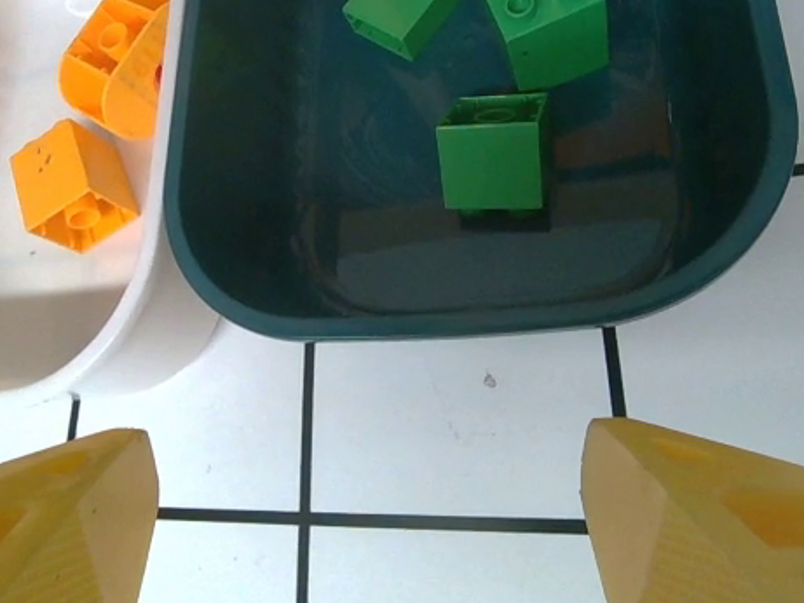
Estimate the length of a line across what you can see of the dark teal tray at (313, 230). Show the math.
Real span ≈ 16.7 cm
Edge pixels: (180, 60), (785, 60)
Span in the image = 785 - 180 = 605 px
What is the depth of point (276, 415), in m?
0.238
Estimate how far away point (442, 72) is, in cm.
25.9
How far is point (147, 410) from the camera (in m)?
0.257
